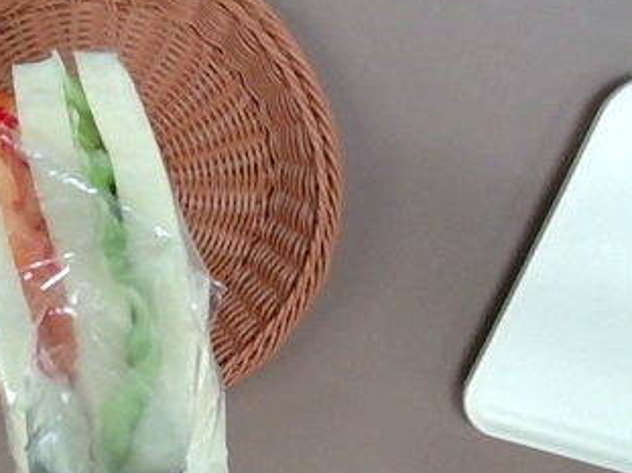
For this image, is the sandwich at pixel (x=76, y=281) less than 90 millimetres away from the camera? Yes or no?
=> No
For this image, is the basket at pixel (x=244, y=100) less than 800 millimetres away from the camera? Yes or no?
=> Yes
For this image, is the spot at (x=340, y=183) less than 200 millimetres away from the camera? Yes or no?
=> No
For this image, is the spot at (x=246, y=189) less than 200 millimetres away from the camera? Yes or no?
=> No
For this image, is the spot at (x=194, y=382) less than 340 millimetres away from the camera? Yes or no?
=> Yes
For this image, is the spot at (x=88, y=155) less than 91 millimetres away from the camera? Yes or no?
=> No
